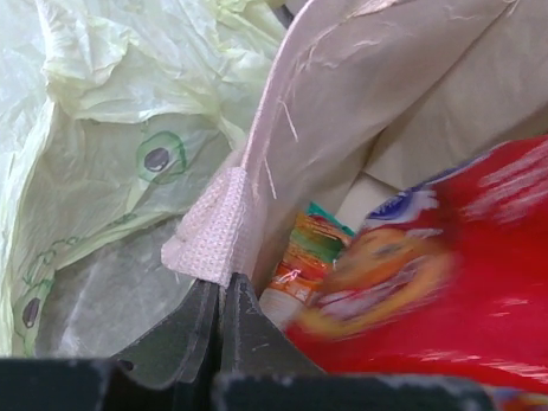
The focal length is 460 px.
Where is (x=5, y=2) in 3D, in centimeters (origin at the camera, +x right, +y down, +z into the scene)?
(-15.4, -11.6, 26.0)

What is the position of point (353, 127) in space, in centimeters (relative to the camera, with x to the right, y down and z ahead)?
(5.4, -5.4, 32.7)

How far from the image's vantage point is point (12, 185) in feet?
0.774

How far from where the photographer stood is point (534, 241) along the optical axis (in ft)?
0.569

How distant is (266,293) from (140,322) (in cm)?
12.5

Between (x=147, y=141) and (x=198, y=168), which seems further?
(x=198, y=168)

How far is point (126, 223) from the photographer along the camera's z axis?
0.373 m

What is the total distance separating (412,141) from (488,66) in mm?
97

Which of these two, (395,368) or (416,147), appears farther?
(416,147)

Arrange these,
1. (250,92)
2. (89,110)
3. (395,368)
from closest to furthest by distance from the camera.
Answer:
(395,368) < (89,110) < (250,92)

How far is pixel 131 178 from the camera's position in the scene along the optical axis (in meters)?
0.356

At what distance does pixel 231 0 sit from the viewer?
379 millimetres

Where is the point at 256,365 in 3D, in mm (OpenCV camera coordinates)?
(-3, 27, 76)

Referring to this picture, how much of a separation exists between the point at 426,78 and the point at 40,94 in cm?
24.8

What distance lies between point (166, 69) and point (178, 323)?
0.259 metres

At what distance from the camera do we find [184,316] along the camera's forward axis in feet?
0.333

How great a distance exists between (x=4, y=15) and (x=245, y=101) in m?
0.182

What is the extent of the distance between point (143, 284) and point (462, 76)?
0.298m

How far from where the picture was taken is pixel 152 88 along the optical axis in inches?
12.33

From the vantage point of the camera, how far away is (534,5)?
0.274 metres

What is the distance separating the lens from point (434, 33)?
27.4 centimetres

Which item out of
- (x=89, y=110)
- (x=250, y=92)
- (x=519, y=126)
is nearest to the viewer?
(x=89, y=110)

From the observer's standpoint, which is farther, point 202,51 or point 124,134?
point 202,51
